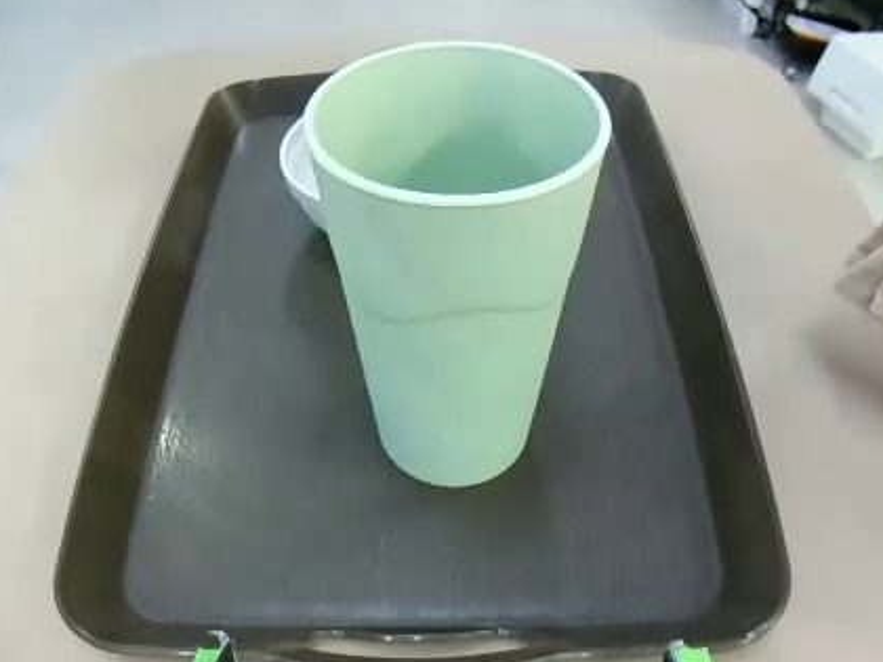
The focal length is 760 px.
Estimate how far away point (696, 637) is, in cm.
26.4
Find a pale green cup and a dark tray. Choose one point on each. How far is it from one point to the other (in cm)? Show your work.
Pale green cup: pixel (457, 154), depth ≈ 24.7 cm
Dark tray: pixel (242, 503), depth ≈ 31.3 cm
Offset across the image ≈ 15.2 cm
Depth offset = 31.3 - 24.7 = 6.6 cm
Total distance = sqrt(offset across the image^2 + depth offset^2) = sqrt(15.2^2 + 6.6^2) = 16.6 cm
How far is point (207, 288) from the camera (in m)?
0.38
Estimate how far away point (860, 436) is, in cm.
32.7
